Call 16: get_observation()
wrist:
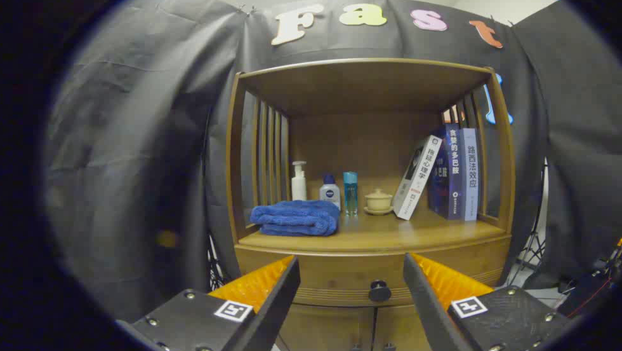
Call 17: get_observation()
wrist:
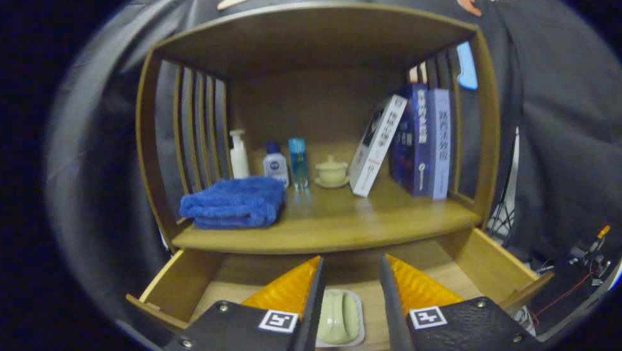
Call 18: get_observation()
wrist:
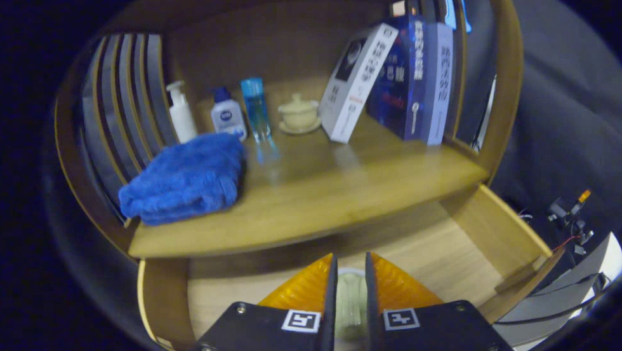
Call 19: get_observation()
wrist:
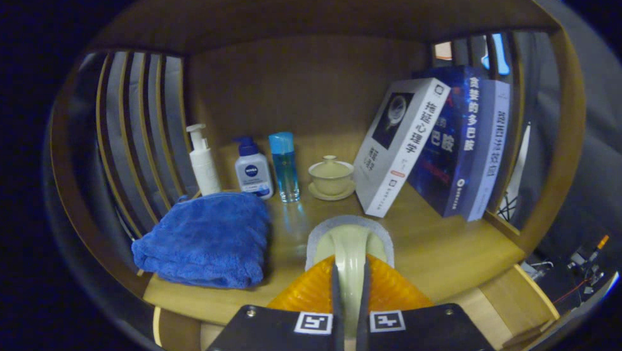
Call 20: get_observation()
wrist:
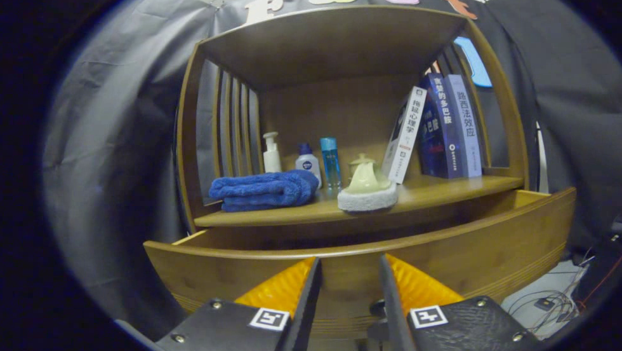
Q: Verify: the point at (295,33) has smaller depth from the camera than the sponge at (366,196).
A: No
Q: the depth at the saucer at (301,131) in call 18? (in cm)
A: 39.5
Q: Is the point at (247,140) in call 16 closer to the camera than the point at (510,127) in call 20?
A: No
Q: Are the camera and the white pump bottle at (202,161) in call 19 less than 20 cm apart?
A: No
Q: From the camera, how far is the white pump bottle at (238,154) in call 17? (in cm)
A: 51.8
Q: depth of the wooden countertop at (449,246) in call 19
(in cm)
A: 21.8
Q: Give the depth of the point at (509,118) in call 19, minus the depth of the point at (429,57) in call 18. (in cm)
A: -5.9
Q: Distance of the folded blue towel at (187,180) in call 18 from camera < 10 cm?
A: No
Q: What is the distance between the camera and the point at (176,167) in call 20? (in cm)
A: 67.2
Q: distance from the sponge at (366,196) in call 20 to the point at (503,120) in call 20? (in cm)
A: 28.7
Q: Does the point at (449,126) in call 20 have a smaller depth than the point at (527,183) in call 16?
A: Yes
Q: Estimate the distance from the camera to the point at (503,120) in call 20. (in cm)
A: 22.4
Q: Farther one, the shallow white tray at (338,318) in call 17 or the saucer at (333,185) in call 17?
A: saucer
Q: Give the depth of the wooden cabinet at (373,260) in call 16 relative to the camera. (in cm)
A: 30.7
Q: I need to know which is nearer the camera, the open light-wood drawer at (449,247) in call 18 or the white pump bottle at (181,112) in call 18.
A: open light-wood drawer
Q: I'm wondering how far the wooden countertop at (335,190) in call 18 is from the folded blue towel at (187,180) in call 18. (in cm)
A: 18.0
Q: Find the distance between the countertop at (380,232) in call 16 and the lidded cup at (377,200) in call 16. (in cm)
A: 17.7
